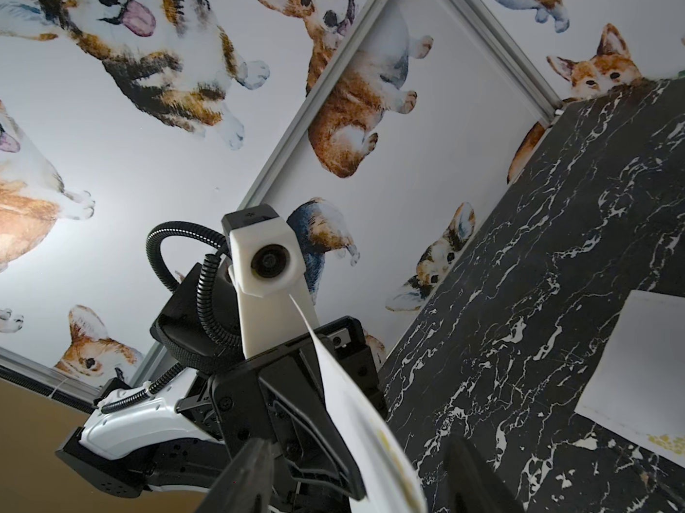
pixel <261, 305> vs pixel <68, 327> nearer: Pixel <261, 305>
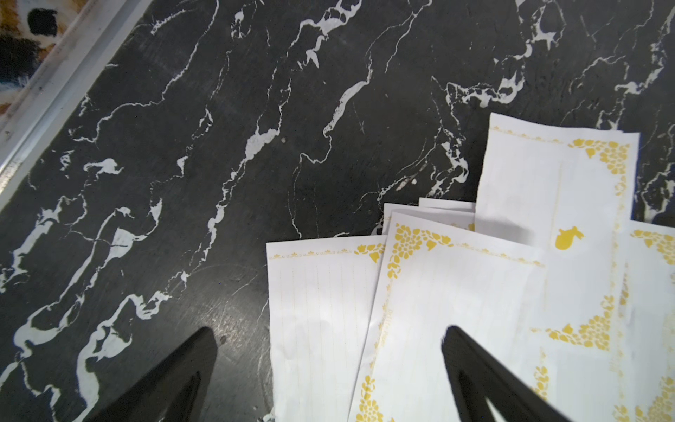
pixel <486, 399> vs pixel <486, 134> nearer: Pixel <486, 399>
